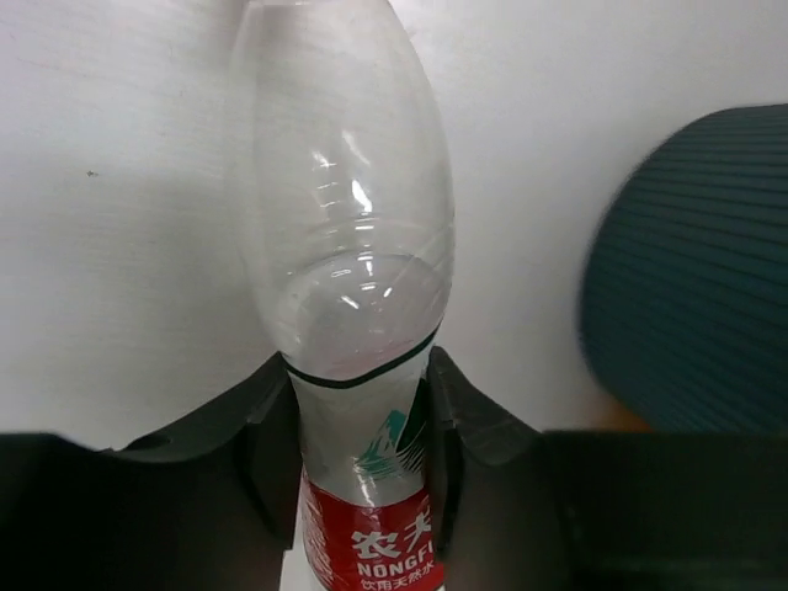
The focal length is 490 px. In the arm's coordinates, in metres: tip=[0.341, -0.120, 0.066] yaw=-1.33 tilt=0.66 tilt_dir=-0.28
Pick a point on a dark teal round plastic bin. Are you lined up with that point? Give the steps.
Dark teal round plastic bin: at (685, 301)
Spot straight below the gripper: (367, 354)
Error right in the image ≈ 0.121 m
Error up in the image ≈ 0.006 m
Image right, in the arm's axes = (cos(yaw), sin(yaw)) = (cos(-1.33), sin(-1.33)) = (0.238, -0.971)
Image up, in the arm's axes = (-sin(yaw), cos(yaw)) = (0.971, 0.238)
Move = error right × image right + error up × image up = 0.121 × (0.238, -0.971) + 0.006 × (0.971, 0.238) = (0.035, -0.116) m
Target = tip + move = (0.341, -0.120) + (0.035, -0.116) = (0.376, -0.236) m
Distance to move = √(0.035² + (-0.116)²) = 0.121 m
Lined up (within 0.02 m)? 0.121 ≥ 0.02, so no
